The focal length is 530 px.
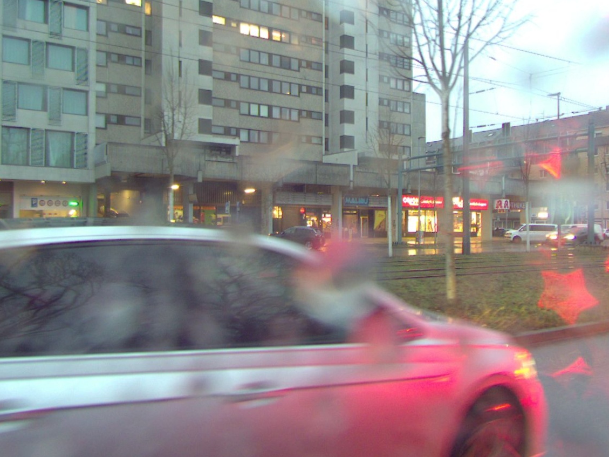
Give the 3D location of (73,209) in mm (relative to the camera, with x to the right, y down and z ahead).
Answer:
(-17707, -1425, 39084)

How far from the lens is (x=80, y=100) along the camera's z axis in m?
35.0

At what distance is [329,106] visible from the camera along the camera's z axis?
62.3 meters

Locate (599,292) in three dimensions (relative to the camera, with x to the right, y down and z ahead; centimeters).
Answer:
(523, 109, 1013)

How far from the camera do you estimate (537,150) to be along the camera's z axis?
116 ft

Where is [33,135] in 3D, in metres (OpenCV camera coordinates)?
(-17.65, -5.81, 32.97)

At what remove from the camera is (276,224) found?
52.0 metres

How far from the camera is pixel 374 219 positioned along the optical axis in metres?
50.1

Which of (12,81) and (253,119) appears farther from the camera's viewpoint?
(253,119)

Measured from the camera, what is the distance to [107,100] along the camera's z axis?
47.2 m

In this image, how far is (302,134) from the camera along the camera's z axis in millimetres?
60575

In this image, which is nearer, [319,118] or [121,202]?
[121,202]

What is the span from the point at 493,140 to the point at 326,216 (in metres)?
23.3

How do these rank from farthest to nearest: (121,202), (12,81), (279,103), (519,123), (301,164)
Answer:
1. (279,103)
2. (121,202)
3. (301,164)
4. (12,81)
5. (519,123)

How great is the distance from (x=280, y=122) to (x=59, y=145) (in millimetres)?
27390

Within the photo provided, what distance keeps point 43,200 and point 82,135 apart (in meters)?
5.25

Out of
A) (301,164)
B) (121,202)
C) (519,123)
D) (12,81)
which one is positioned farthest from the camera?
(121,202)

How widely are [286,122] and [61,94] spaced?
28073mm

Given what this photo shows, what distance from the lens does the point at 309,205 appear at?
179 ft

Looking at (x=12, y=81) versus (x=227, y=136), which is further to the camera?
(x=227, y=136)

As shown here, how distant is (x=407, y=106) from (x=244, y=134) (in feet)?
81.7

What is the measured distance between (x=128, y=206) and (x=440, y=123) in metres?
47.8

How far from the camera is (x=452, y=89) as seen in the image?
26.5 feet
